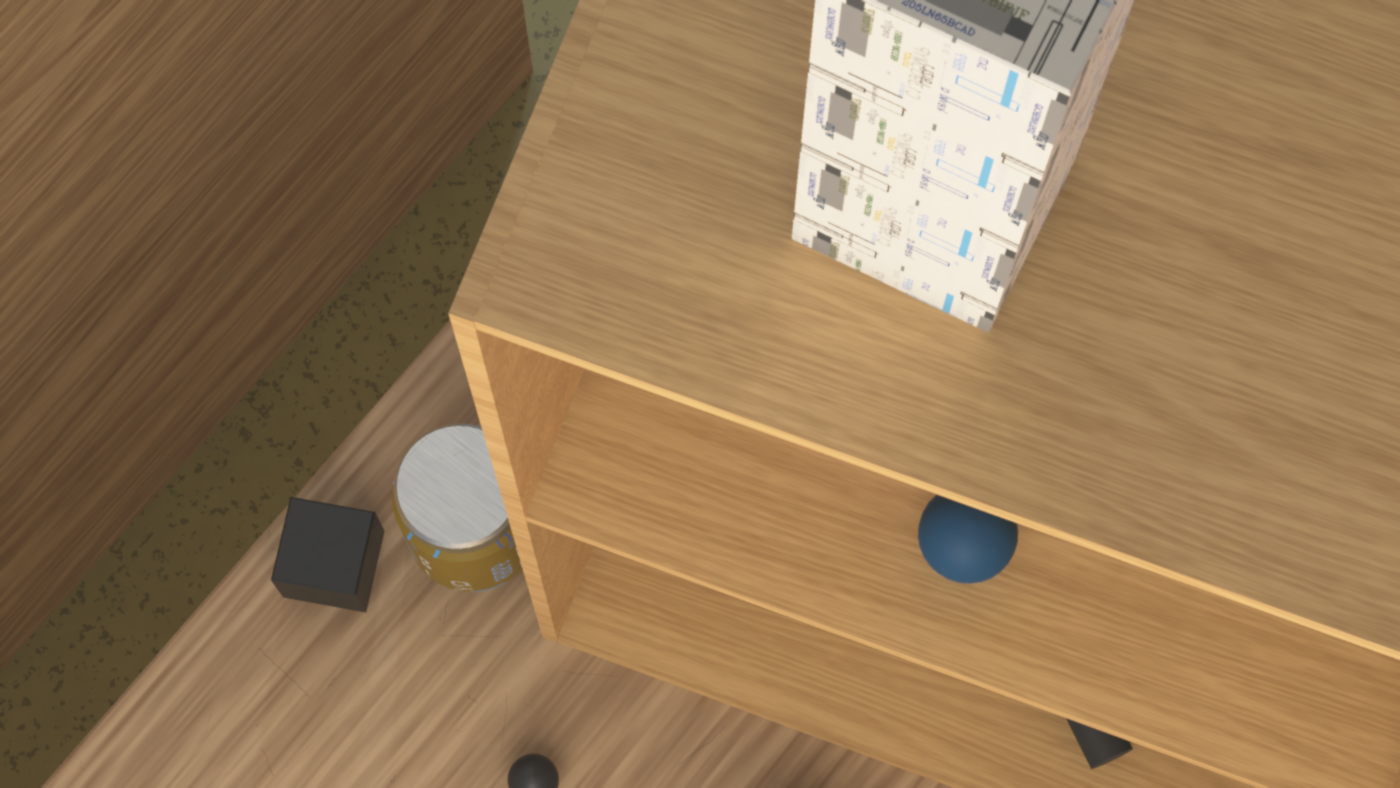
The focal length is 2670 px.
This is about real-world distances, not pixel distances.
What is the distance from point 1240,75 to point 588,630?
614 millimetres

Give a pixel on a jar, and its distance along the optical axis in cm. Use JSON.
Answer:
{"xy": [454, 510], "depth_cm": 136.1}

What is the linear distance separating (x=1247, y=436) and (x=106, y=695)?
63.78 inches

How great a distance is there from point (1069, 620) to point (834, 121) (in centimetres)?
41.9

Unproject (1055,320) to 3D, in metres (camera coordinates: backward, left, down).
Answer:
(-0.901, -0.120, -0.025)

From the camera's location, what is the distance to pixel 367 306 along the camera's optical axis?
243.0 cm

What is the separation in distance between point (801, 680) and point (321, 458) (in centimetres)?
104.3

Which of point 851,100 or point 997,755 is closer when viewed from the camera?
point 851,100

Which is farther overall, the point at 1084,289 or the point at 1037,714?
the point at 1037,714

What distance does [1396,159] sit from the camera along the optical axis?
0.918 meters

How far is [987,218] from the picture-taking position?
0.807 m

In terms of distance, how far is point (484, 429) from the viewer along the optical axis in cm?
104.1

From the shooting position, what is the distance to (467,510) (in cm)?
136.1

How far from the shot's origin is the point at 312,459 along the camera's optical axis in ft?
7.840

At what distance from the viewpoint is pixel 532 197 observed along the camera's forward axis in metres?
0.914

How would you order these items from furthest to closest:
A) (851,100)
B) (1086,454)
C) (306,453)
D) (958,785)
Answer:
(306,453), (958,785), (1086,454), (851,100)

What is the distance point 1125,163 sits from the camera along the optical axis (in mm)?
917

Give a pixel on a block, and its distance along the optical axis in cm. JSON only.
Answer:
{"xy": [328, 554], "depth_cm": 140.9}

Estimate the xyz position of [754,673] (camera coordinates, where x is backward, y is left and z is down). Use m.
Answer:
(-1.429, -0.029, 0.149)
